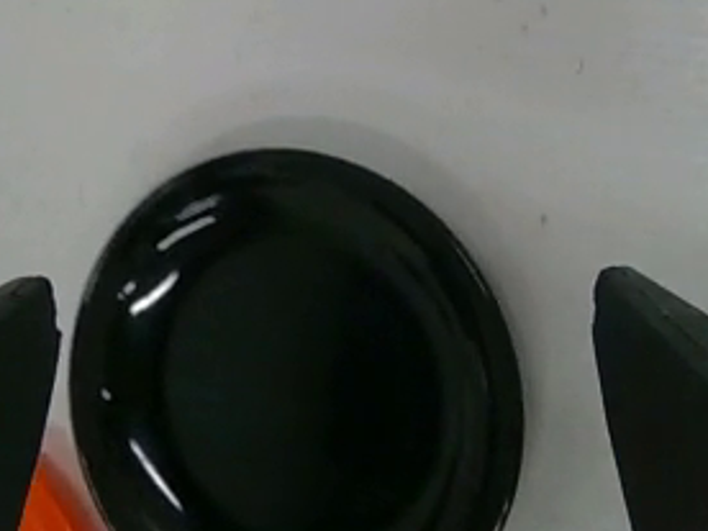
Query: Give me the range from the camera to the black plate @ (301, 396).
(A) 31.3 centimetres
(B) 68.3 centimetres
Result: (A) 31.3 centimetres
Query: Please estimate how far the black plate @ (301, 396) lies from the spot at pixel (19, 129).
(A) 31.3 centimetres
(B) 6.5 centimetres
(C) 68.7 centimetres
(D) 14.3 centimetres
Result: (D) 14.3 centimetres
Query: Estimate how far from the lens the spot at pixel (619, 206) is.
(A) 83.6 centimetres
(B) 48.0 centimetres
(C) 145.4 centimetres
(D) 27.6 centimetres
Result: (D) 27.6 centimetres
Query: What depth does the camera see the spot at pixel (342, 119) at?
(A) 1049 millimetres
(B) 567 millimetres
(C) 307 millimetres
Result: (C) 307 millimetres
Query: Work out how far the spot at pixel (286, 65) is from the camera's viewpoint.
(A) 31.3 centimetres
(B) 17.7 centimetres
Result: (A) 31.3 centimetres
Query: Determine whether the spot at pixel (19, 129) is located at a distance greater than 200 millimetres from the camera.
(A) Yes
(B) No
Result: (A) Yes
